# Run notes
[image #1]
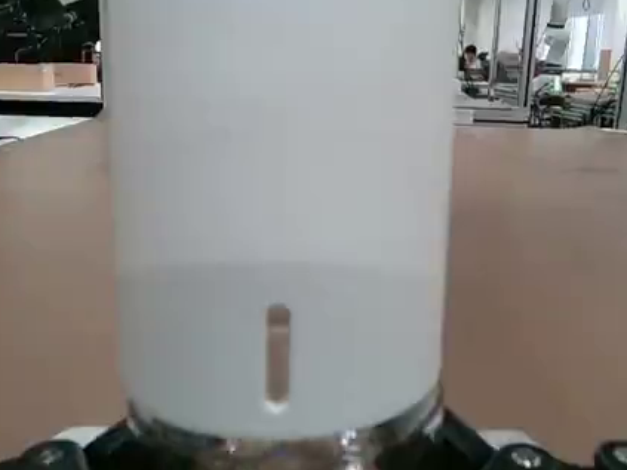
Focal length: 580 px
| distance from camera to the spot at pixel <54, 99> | 193.7 centimetres |
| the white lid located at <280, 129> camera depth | 8.9 centimetres |
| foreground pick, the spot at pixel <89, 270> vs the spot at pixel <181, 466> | the spot at pixel <181, 466> |
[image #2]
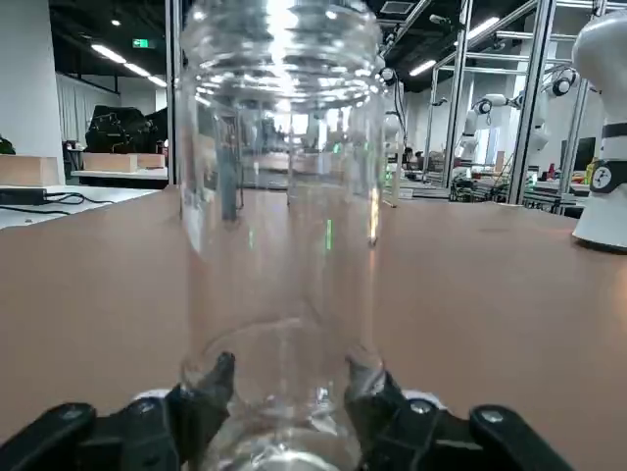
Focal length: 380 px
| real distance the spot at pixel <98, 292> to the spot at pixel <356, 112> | 33.5 centimetres |
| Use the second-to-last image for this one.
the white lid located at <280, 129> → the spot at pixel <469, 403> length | 18.3 centimetres |
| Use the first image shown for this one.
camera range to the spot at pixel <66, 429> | 21.5 centimetres |
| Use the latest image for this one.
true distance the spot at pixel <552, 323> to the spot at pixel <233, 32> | 35.7 centimetres |
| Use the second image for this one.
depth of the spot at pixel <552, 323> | 33.3 centimetres |
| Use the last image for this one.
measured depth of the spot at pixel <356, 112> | 9.0 centimetres |
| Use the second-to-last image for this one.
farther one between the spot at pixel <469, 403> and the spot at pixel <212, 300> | the spot at pixel <469, 403> |
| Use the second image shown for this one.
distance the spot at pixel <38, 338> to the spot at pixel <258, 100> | 26.5 centimetres |
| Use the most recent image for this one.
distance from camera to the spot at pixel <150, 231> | 60.3 centimetres |
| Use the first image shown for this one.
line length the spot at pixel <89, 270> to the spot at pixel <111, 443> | 27.8 centimetres |
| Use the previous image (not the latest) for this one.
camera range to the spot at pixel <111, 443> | 10.9 centimetres |
